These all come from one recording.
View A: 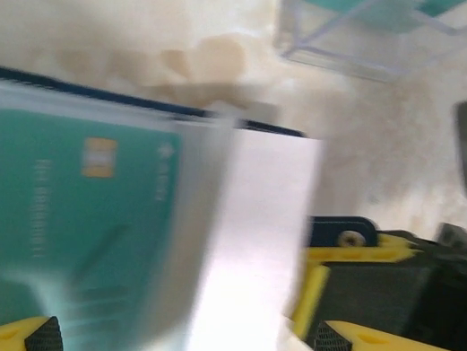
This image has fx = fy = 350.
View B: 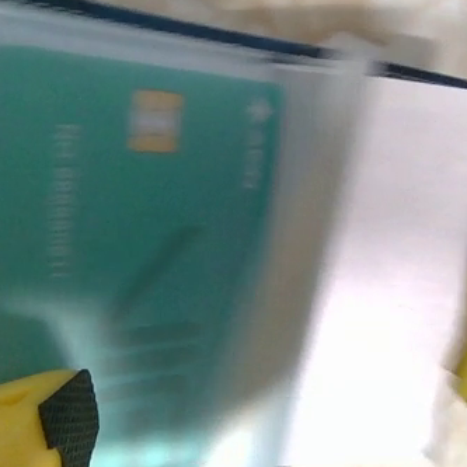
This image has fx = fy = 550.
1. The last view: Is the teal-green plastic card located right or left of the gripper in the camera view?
Left
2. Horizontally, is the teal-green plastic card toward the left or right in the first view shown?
Left
